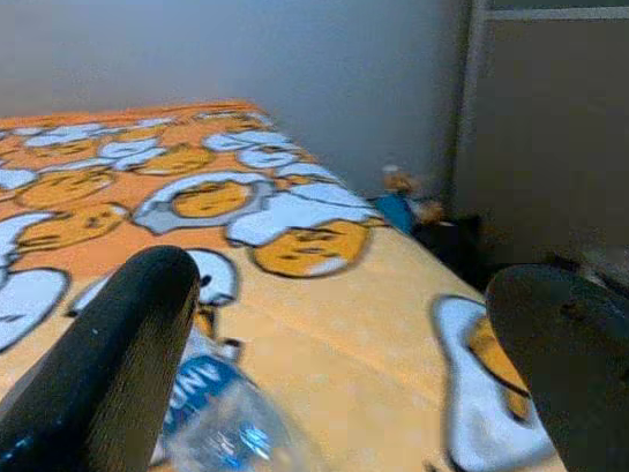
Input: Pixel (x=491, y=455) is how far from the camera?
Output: 26.2 centimeters
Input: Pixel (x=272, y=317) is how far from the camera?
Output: 37.3 centimeters
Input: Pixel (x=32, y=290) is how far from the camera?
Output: 42.8 centimeters
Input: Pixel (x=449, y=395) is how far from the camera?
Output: 29.9 centimeters
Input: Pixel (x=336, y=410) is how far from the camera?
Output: 28.8 centimeters
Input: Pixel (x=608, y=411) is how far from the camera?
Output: 7.1 centimeters
